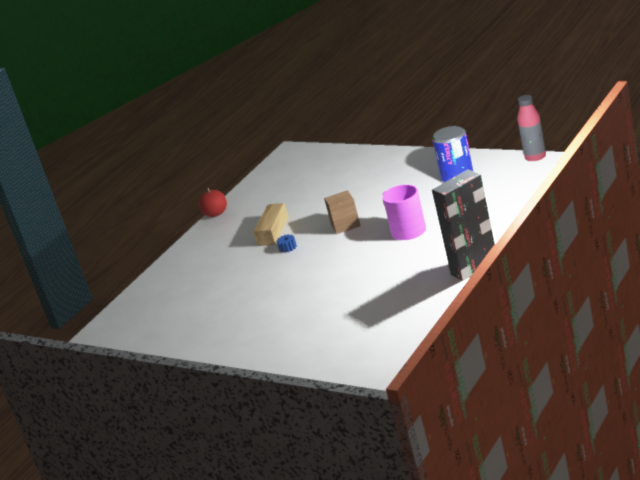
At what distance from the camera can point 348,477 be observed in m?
2.203

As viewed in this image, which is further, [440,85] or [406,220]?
[440,85]

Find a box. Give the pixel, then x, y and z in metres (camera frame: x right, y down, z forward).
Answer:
(464,222), at (0.274, -0.033, 2.525)

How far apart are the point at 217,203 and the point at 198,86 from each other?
3196mm

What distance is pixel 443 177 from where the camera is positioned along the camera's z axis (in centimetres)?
291.9

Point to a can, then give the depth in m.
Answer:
[452,152], 2.871 m

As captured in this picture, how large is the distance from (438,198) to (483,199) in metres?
0.095

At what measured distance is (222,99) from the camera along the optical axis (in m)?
5.933

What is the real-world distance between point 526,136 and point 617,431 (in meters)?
0.667

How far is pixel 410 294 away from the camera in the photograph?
8.439ft

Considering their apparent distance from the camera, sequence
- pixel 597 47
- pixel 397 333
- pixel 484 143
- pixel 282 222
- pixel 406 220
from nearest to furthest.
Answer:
1. pixel 397 333
2. pixel 406 220
3. pixel 282 222
4. pixel 484 143
5. pixel 597 47

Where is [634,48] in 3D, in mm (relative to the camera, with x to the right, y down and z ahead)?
(1266, -771, 5354)

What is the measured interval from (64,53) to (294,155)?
2939 mm

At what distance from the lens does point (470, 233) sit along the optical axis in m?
2.542

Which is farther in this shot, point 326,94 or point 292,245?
point 326,94

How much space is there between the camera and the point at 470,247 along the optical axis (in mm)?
2552

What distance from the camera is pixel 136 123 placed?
5.931 metres

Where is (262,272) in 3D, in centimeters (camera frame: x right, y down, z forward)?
(-12.0, 6.8, 278.4)

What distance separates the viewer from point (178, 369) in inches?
89.64
